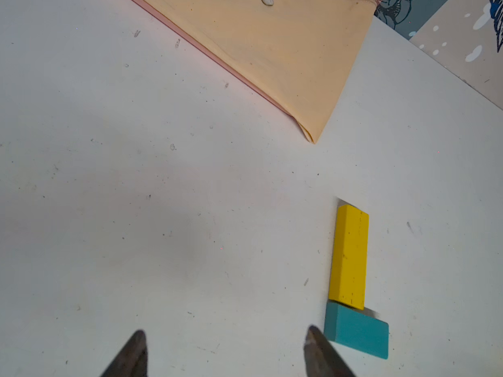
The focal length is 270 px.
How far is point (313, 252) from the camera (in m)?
0.27
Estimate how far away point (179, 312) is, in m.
0.21
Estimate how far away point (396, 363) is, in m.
0.26
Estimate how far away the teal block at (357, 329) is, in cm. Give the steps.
True size ~ 6.2 cm
Endpoints: (325, 318), (388, 340)
Apparent size = sqrt((388 - 325)**2 + (340 - 318)**2) = 67 px
Depth = focal length * true size / apparent size = 270 * 6.2 / 67 = 25.0 cm
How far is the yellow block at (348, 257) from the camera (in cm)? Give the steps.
True size ~ 9.1 cm
Endpoints: (346, 305), (351, 206)
Apparent size = sqrt((351 - 346)**2 + (305 - 206)**2) = 99 px
Depth = focal length * true size / apparent size = 270 * 9.1 / 99 = 24.8 cm
